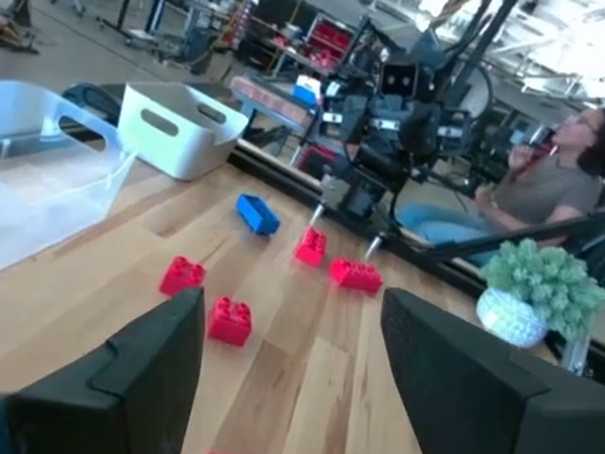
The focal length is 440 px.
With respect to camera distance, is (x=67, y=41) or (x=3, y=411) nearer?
(x=3, y=411)

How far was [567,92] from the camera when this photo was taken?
4.275 m

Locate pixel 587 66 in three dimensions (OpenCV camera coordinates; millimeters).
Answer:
(2599, -1471, 4279)

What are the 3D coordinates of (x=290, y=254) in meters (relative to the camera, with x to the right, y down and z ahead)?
(-0.016, 0.035, 0.573)

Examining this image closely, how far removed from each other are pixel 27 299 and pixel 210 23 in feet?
16.246

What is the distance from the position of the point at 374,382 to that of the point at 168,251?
237mm

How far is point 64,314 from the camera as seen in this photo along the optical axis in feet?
0.989

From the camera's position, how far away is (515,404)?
0.063 m

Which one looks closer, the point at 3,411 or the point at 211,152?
the point at 3,411

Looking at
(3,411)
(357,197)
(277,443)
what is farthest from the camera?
(357,197)

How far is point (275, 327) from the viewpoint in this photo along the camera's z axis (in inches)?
16.43

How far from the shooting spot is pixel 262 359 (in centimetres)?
36.9

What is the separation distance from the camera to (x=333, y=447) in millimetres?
323

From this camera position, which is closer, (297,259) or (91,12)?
(297,259)

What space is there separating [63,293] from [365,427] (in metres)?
0.261

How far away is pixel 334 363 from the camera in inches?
16.29

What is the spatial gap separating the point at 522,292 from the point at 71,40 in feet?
16.588

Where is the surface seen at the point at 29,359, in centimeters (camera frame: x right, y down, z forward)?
(-17.0, 8.2, 25.7)

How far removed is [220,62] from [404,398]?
5037 millimetres

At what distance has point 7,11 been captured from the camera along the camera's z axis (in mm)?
3901

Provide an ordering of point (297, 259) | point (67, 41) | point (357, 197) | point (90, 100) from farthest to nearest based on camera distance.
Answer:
point (67, 41) > point (357, 197) > point (90, 100) > point (297, 259)

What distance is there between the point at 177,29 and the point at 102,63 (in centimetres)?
96.2

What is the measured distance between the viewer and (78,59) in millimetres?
4061
